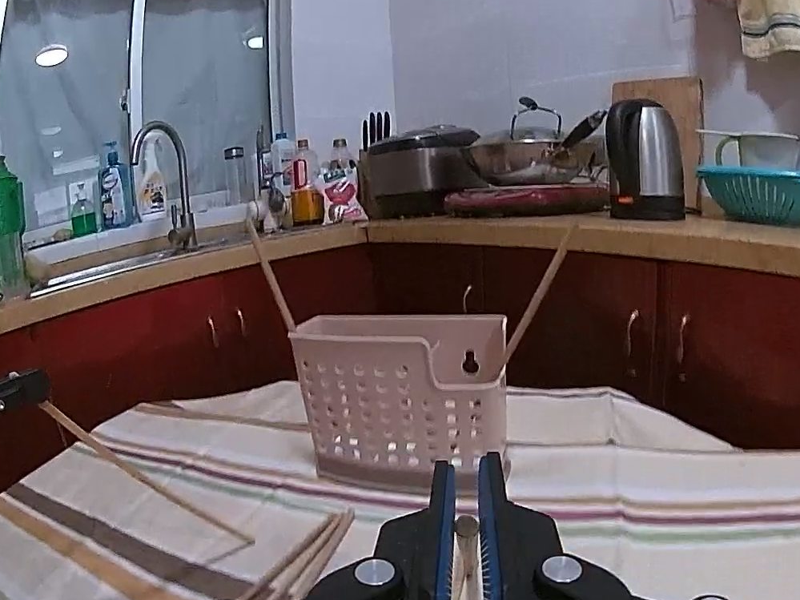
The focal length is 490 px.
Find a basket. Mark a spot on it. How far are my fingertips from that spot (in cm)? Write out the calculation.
Where the fingertips would meet: pixel (467, 489), depth ~ 12.9 cm
Basket: pixel (401, 393), depth ~ 39.8 cm
Ahead = object depth - fingertip depth = 39.8 - 12.9 = 26.9 cm
Right of the fingertips ~ -5.2 cm
Down from the fingertips ~ -0.4 cm
Distance = sqrt(ahead**2 + right**2 + down**2) = sqrt(26.9**2 + (-5.2)**2 + (-0.4)**2) = 27.4 cm
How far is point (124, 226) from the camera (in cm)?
116.1
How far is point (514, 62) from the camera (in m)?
1.347
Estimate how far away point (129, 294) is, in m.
0.756
